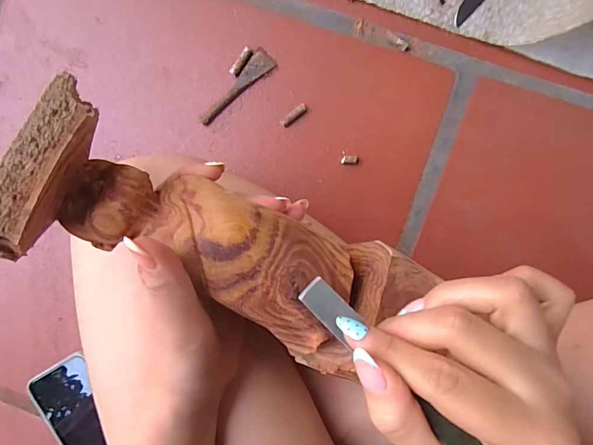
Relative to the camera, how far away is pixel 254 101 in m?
0.403

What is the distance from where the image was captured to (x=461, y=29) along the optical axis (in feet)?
1.286

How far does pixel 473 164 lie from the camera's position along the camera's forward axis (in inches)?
15.48

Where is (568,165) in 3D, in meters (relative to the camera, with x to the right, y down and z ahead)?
(0.275, -0.057, 0.385)

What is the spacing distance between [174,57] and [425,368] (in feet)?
1.318

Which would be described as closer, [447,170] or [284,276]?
[284,276]

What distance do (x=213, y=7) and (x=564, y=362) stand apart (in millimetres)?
458

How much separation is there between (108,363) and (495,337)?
278 mm

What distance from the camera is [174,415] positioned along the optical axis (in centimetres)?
20.7

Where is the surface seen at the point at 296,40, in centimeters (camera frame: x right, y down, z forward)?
(-0.1, -19.4, 40.7)

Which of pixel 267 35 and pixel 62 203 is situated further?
pixel 267 35

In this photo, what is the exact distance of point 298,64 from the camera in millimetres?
404

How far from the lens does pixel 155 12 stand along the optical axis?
41.6cm

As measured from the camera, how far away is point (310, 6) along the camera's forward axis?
405mm

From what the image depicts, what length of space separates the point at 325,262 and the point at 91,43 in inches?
15.46

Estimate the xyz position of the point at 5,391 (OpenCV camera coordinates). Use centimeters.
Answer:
(-32.6, 18.9, 40.9)

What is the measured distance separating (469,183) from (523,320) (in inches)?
10.33

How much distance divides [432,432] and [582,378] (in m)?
0.164

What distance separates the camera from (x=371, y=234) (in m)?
0.396

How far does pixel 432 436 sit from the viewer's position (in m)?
0.152

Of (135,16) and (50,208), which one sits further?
(135,16)
